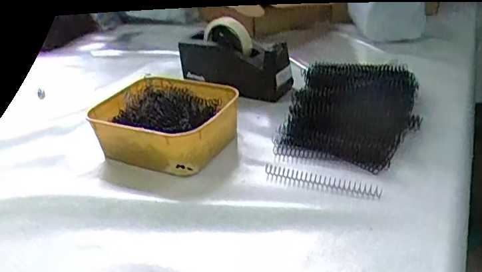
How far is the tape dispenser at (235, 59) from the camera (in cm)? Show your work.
Edges: (178, 44), (293, 80)
Real size ≈ 21.7 cm
Apparent size = sqrt((293 - 178)^2 + (80 - 44)^2) = 121 px
Focal length ≈ 440 px
Distance = focal length * real size / apparent size = 440 * 21.7 / 121 = 78.9 cm
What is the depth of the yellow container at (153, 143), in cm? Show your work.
Edges: (86, 116), (237, 134)
Real size ≈ 22.7 cm
Apparent size = sqrt((237 - 86)^2 + (134 - 116)^2) = 152 px
Distance = focal length * real size / apparent size = 440 * 22.7 / 152 = 65.7 cm
